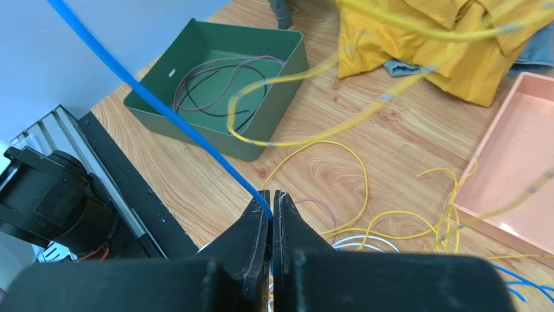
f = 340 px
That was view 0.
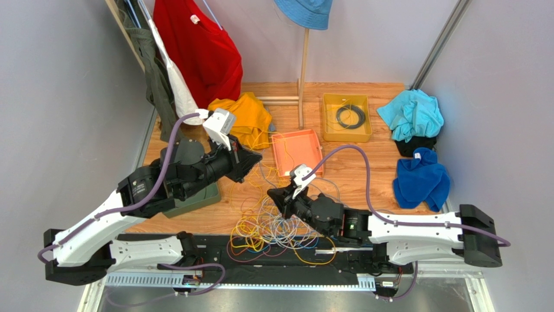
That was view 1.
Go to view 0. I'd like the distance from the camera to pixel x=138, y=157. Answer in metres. 0.485 m
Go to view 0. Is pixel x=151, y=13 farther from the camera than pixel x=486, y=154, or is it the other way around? pixel x=151, y=13
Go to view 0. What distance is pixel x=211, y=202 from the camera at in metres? 0.410 m
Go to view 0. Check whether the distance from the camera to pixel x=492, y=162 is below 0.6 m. yes
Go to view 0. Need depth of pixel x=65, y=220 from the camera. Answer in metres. 0.329 m
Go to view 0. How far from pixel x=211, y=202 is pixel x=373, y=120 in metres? 0.225 m
